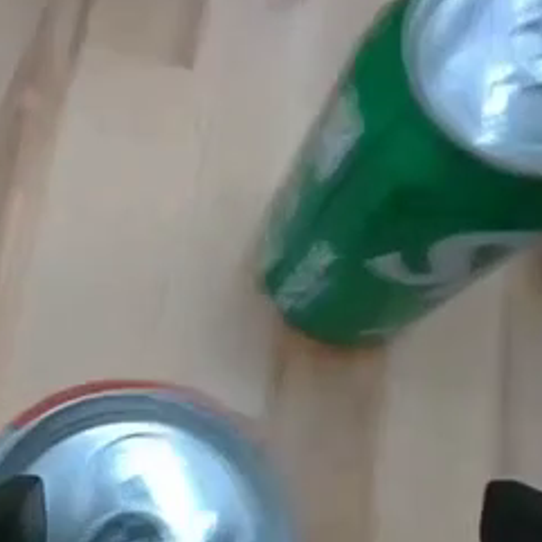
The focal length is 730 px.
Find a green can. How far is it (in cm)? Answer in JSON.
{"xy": [480, 115], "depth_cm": 14.4}
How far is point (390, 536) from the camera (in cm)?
24.7
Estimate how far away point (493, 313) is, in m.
0.273
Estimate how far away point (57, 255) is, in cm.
25.1
